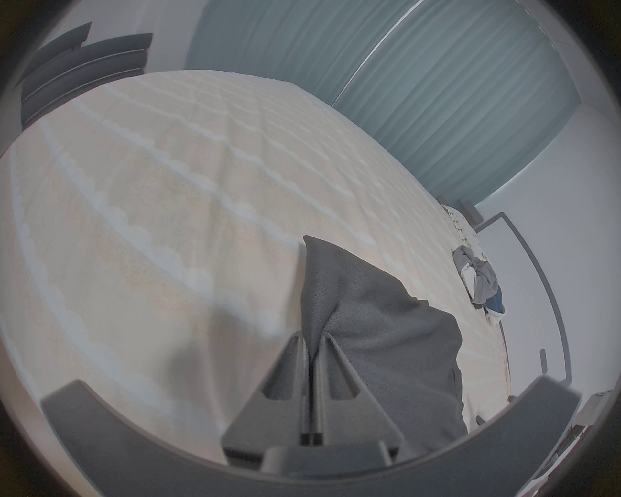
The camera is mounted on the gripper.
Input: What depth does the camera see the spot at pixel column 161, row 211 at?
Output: 4.1 inches
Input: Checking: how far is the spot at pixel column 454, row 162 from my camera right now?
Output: 44.3 inches
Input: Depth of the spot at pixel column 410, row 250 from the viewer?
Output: 12.0 inches
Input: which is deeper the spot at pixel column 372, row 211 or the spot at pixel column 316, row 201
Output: The spot at pixel column 372, row 211
